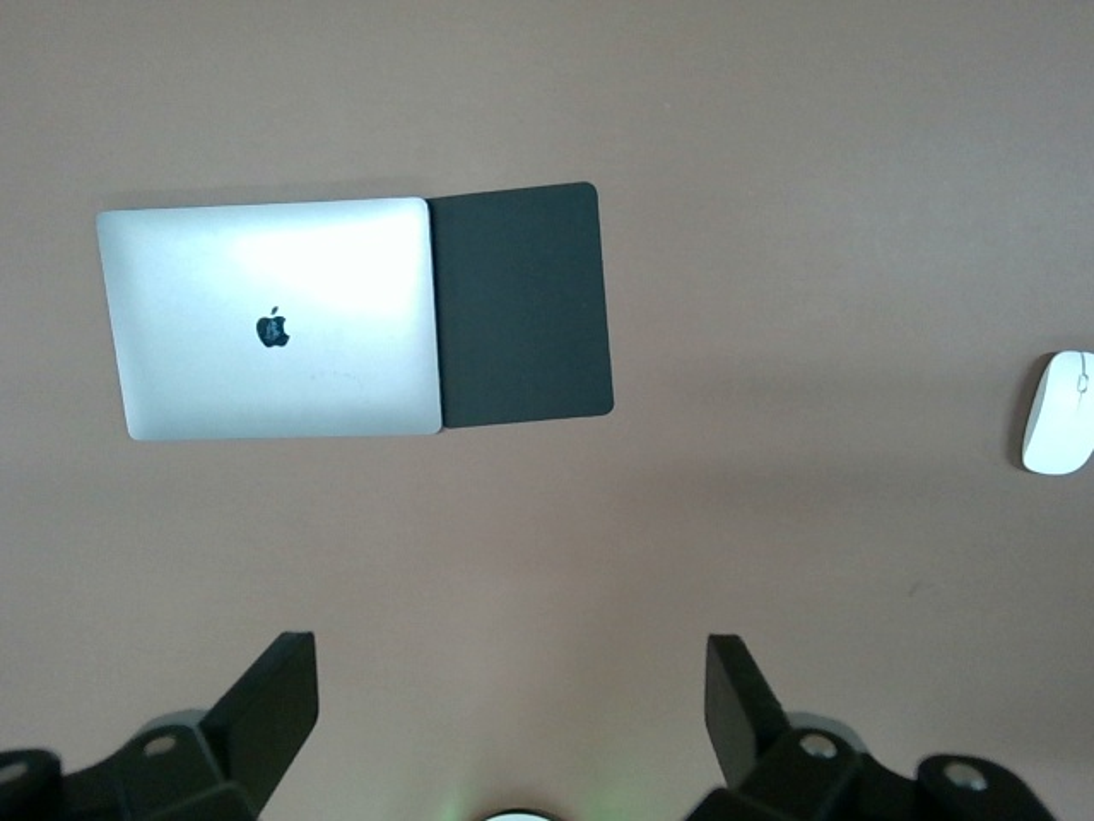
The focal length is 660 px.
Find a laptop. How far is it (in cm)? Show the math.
Location: (267, 320)
Opposite edges: (114, 329), (435, 315)
Size in the image = √((435 - 114)² + (329 - 315)²) = 321 px
True size ≈ 30.2 cm
Depth = focal length · true size / size in the image = 660 · 30.2 / 321 = 62.1 cm
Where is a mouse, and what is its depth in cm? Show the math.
Location: (1057, 445)
Opposite edges: (1058, 353), (1058, 474)
Size in the image = 474 - 353 = 121 px
True size ≈ 11.2 cm
Depth = focal length · true size / size in the image = 660 · 11.2 / 121 = 61.1 cm
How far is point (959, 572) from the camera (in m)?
0.64
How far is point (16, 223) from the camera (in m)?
0.60
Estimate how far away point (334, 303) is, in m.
0.59
